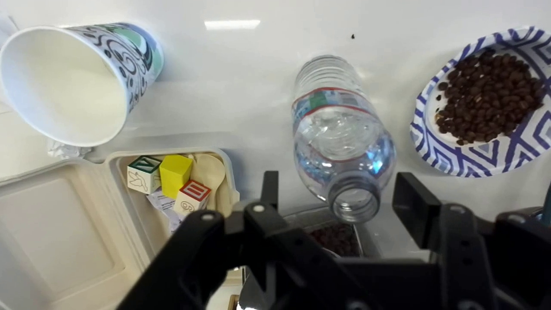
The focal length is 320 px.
distance camera the yellow block @ (175, 169)
Give it in centimetres. Round it.
Answer:
35 cm
distance camera the blue-and-white paper bowl @ (486, 161)
Give it in centimetres. Round it.
Answer:
33 cm
distance camera the spot at (166, 140)
Give it in centimetres. Round it.
Answer:
36 cm
